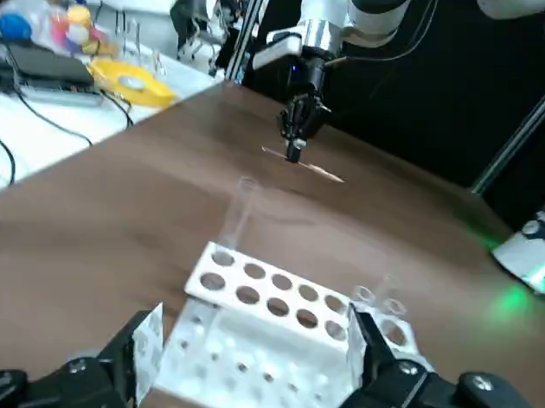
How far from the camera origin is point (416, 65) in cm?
128.5

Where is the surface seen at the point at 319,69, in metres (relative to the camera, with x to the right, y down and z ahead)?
(0.081, -0.231, 0.576)

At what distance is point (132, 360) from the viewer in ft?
0.38

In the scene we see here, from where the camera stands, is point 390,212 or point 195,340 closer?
point 195,340

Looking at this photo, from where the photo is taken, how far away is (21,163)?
47.3 centimetres

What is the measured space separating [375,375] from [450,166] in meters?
1.54

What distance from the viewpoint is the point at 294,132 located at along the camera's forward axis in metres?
0.59

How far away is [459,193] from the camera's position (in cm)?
135.4

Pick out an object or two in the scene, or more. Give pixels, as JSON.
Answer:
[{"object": "clear glass tube", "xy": [238, 210]}]

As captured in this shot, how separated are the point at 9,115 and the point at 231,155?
407 mm

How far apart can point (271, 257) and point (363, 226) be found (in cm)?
30.0

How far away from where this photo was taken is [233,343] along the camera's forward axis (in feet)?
1.13

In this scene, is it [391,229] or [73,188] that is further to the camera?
[391,229]

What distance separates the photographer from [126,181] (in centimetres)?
52.8

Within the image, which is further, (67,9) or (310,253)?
(67,9)

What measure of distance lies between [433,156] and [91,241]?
1.39 m

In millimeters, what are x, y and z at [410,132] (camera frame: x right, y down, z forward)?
(577, -299, 1400)

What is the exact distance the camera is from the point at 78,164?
514mm
